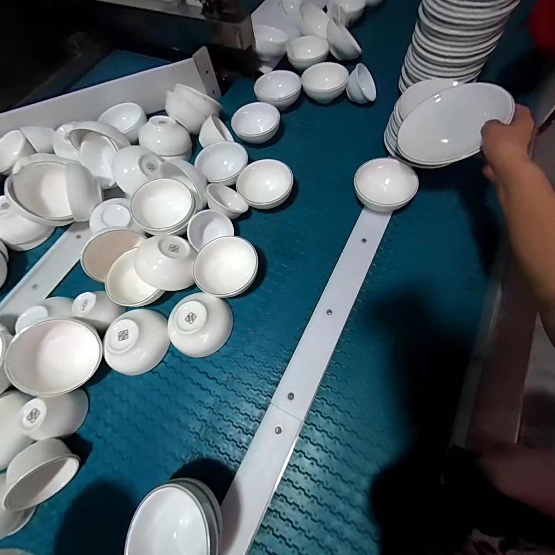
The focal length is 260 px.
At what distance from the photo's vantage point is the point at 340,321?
0.456 m

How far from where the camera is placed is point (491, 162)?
0.362m

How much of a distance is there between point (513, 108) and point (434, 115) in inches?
4.71

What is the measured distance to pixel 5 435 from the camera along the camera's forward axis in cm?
44.5

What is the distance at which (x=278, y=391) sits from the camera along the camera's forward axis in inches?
16.88

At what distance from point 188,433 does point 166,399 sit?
66mm

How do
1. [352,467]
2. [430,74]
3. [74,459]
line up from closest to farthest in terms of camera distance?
[352,467] → [74,459] → [430,74]

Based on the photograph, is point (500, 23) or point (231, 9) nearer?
point (500, 23)

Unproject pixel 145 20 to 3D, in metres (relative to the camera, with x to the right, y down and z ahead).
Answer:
(-0.349, -0.687, 0.706)

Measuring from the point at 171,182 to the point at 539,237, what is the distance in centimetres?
60.7

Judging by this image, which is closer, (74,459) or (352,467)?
(352,467)

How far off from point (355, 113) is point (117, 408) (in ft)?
2.675

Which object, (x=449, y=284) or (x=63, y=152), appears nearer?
(x=449, y=284)

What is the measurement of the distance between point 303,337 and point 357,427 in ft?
0.506

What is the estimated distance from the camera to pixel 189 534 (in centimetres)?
35.3

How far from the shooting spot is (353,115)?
2.173ft

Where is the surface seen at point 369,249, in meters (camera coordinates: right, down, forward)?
(0.178, -0.054, 0.500)

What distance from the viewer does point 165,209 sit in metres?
0.559

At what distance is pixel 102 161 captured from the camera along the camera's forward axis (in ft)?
2.031

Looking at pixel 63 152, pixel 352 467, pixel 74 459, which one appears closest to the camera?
pixel 352 467

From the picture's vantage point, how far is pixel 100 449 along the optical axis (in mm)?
431

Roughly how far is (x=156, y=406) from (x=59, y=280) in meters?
0.357

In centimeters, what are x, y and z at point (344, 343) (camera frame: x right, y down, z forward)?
(11.4, 11.0, 44.1)
